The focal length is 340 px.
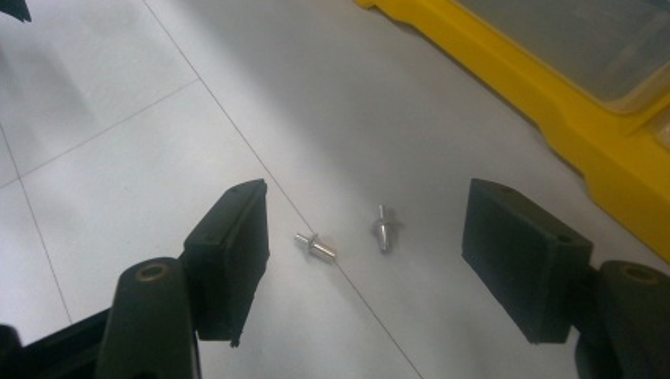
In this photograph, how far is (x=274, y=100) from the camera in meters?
0.16

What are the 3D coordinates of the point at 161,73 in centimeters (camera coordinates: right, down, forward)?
(-8.8, -6.0, 17.5)

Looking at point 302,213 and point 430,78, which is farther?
point 430,78

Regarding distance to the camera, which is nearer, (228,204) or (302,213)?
(228,204)

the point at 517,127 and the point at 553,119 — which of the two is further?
the point at 517,127

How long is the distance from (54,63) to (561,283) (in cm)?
24.0

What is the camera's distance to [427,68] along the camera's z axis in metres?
0.17

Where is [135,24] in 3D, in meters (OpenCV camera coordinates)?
(-0.111, -0.093, 0.190)

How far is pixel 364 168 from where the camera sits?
0.477ft

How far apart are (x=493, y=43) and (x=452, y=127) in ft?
0.12

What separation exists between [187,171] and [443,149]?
112 millimetres

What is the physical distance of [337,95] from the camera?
0.16m

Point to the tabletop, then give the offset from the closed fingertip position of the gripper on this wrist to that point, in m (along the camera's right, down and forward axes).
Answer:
(119, 119), offset (-0.112, -0.042, 0.052)

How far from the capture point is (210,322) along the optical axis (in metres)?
0.07

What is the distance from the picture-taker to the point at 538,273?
2.78 inches

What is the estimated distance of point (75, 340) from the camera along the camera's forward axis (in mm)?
61

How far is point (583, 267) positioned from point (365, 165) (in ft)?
0.30

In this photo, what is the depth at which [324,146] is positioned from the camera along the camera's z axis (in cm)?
15.1
